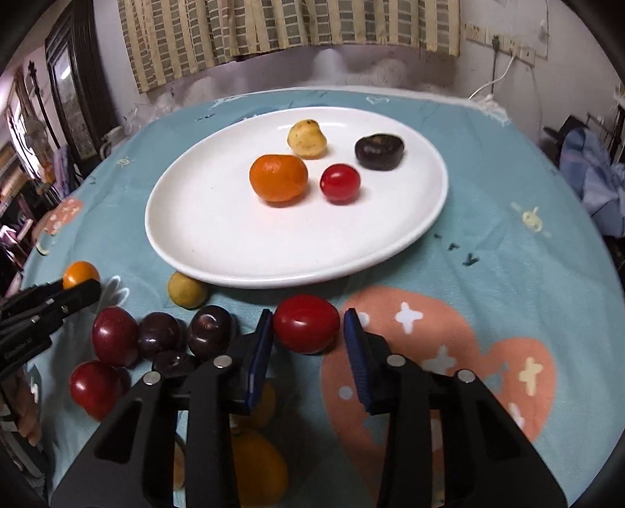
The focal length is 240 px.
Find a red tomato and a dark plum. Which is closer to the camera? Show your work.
Red tomato: at (306, 329), depth ≈ 10.6 cm
Dark plum: at (379, 151), depth ≈ 19.0 cm
Compare the depths: 10.6 < 19.0
Answer: red tomato
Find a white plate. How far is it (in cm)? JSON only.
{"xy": [219, 231], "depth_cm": 17.7}
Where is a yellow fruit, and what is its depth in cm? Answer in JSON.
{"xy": [308, 139], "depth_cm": 20.8}
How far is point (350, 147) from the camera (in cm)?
23.1
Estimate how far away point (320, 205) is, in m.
0.18
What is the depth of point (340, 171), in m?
0.17
